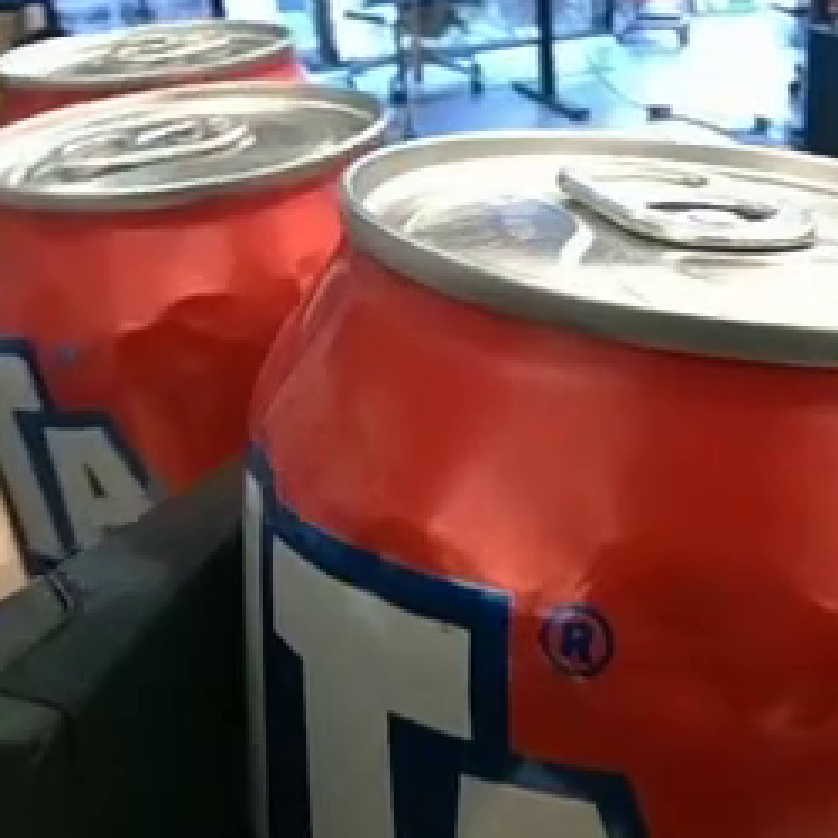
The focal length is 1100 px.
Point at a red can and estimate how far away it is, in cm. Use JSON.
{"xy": [55, 72], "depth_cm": 19.2}
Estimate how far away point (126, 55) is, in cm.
20.1
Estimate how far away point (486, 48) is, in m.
4.21
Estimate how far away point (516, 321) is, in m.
0.07
